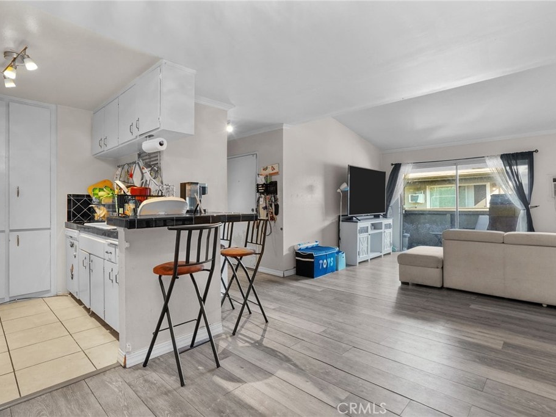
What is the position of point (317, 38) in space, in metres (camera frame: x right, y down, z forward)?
(0.31, -1.31, 2.30)

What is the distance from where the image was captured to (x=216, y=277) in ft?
8.74

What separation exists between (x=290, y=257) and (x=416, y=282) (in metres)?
1.87

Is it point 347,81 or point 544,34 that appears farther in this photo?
point 347,81

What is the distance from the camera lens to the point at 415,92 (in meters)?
3.36

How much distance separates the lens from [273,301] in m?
3.52

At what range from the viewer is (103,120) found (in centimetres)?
360

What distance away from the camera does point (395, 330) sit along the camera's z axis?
2722mm

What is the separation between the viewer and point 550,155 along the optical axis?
535cm

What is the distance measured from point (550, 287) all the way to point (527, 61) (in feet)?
7.84

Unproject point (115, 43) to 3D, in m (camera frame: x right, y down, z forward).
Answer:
(-1.26, -1.28, 2.31)

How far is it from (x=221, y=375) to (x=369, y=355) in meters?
1.11

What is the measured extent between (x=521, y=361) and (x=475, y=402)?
775 mm

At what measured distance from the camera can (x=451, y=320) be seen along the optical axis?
298 centimetres

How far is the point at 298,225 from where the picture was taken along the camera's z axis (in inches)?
196

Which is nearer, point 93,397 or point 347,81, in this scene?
point 93,397

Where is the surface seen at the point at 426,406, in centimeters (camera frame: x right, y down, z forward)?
(85, 113, 171)

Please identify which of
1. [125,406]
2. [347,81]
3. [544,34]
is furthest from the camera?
[347,81]

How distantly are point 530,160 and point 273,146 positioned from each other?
4740 mm

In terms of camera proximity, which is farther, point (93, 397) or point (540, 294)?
point (540, 294)

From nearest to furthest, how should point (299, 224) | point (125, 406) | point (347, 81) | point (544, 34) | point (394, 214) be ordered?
point (125, 406) < point (544, 34) < point (347, 81) < point (299, 224) < point (394, 214)

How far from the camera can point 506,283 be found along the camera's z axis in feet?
11.6

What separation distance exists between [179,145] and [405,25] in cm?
235
